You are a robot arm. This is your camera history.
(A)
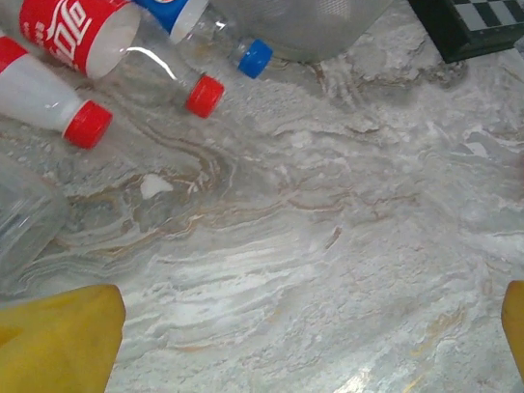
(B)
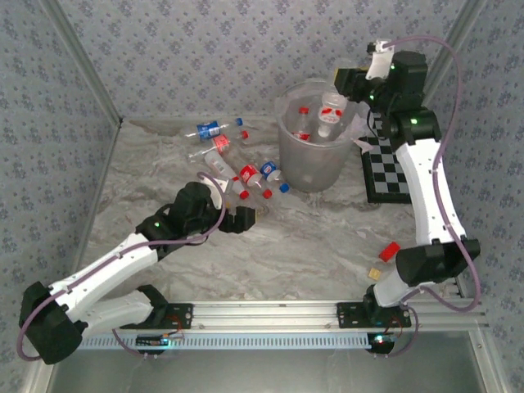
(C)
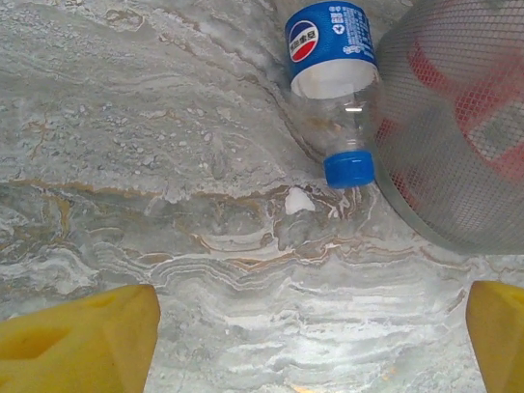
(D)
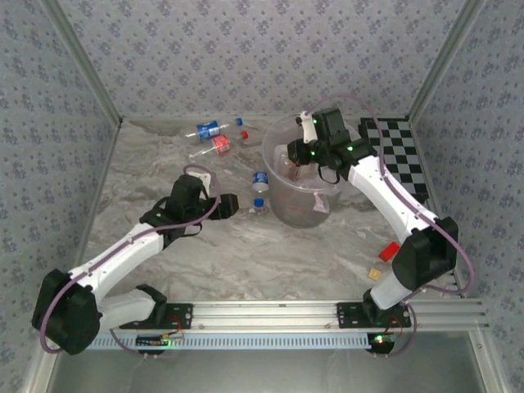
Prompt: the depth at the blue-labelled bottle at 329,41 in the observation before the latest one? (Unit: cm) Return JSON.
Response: {"estimate_cm": 23.4}

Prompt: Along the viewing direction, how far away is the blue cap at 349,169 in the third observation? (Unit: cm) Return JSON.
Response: {"estimate_cm": 23.0}

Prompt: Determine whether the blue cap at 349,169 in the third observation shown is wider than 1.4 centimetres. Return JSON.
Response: {"estimate": true}

